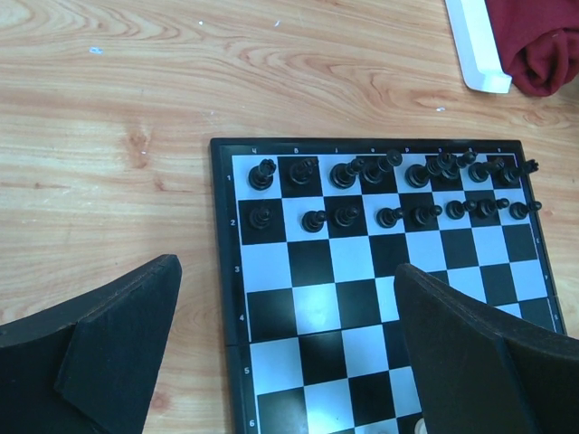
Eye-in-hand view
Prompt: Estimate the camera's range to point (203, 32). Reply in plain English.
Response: Point (203, 32) is at a depth of 30.8 centimetres.

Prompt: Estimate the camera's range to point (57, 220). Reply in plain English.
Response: Point (57, 220) is at a depth of 24.9 centimetres.

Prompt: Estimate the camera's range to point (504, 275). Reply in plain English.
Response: Point (504, 275) is at a depth of 31.6 centimetres.

